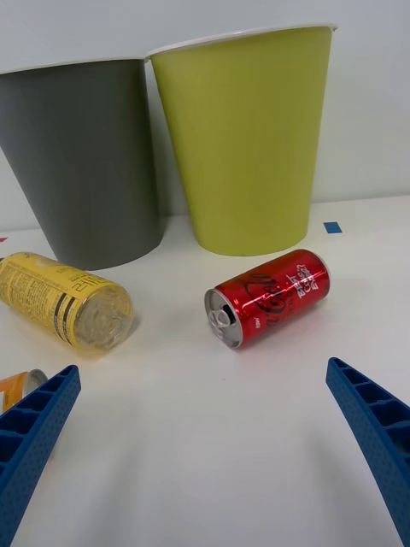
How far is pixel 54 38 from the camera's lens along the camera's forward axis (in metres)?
0.442

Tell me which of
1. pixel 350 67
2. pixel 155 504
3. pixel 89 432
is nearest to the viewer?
pixel 155 504

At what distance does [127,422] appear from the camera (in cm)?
23.2

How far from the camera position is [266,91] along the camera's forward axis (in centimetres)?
31.5

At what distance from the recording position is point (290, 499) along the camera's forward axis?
178 mm

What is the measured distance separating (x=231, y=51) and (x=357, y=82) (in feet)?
0.843

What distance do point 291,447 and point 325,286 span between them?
13.9 centimetres

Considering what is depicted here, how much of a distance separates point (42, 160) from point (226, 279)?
9.38 inches

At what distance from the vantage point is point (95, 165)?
1.215ft

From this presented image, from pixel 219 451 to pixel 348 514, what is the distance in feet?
0.247

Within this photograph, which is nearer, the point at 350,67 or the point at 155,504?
the point at 155,504

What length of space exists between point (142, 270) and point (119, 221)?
0.067m

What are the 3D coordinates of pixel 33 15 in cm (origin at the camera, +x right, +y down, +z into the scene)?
(-22.0, -33.4, 43.0)

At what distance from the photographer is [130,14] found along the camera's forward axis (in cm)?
42.5

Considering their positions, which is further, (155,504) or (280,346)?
(280,346)

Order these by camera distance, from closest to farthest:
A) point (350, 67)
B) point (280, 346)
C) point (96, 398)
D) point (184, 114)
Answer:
point (96, 398) → point (280, 346) → point (184, 114) → point (350, 67)

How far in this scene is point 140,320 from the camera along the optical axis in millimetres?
333

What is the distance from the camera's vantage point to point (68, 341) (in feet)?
0.897

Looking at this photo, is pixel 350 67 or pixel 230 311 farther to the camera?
pixel 350 67

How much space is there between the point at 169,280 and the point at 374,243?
0.254 m

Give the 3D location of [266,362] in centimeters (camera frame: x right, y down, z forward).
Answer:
(5.0, 7.0, 26.4)

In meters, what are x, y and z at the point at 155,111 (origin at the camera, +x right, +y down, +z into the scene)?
(-0.070, -0.233, 0.478)

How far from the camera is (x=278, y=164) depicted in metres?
0.361
